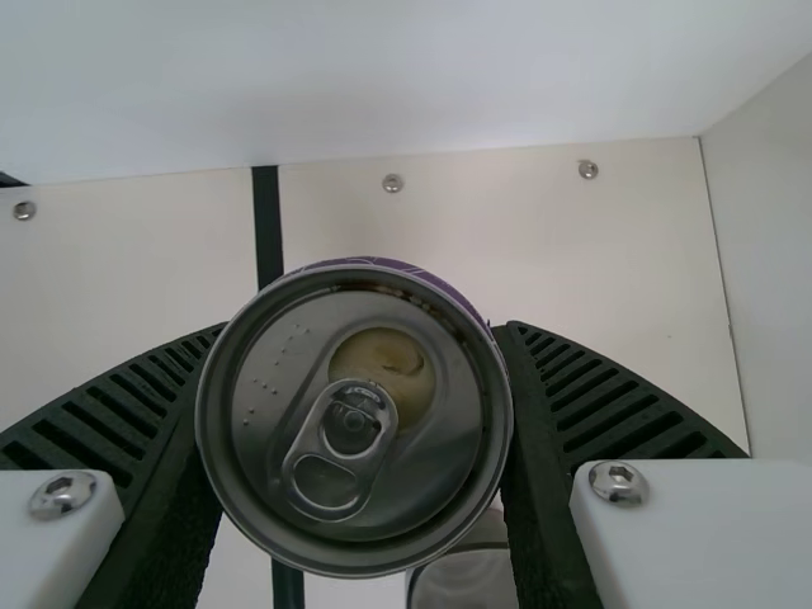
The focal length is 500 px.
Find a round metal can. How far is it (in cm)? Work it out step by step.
Position in the image: (353, 421)
Endpoints: (311, 265), (398, 570)
Size in pixels = sqrt((398 - 311)^2 + (570 - 265)^2) = 317 px
Actual size ≈ 5.3 cm
Depth = focal length * actual size / size in pixels = 500 * 5.3 / 317 = 8.4 cm
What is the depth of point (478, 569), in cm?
19.5
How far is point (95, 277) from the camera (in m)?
0.336
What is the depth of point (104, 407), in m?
0.083
